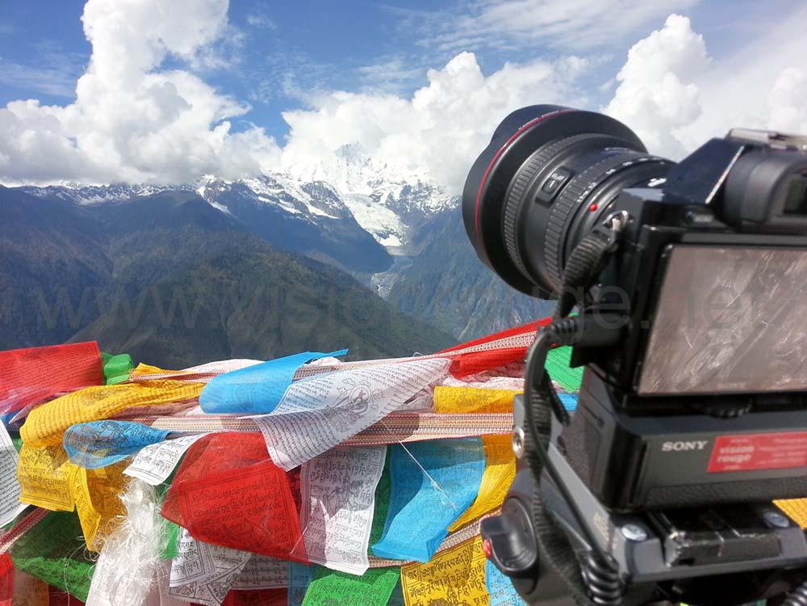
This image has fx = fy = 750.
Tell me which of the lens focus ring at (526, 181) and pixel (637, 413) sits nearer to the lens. Pixel (637, 413)
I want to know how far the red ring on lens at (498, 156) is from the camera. 361 millimetres
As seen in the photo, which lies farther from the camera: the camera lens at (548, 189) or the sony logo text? The camera lens
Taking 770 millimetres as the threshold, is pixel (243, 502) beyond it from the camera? No
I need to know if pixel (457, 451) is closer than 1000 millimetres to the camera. Yes
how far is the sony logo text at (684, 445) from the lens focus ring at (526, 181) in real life 143 millimetres
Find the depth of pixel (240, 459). 485 millimetres
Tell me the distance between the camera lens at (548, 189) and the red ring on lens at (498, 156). 39 millimetres
